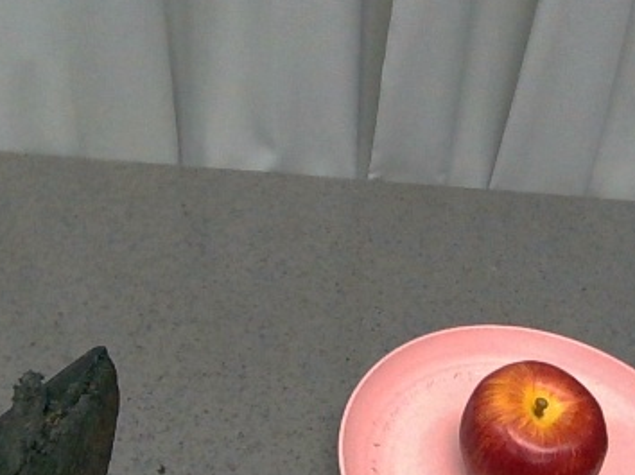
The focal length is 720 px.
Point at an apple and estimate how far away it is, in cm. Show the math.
Pixel: (533, 429)
Edge pixels: (465, 405), (598, 472)
Apparent size = √((598 - 465)² + (472 - 405)²) = 149 px
Actual size ≈ 7.6 cm
Depth = focal length × actual size / apparent size = 720 × 7.6 / 149 = 36.7 cm
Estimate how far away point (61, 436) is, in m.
0.081
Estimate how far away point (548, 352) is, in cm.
50.3
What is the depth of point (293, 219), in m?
0.676
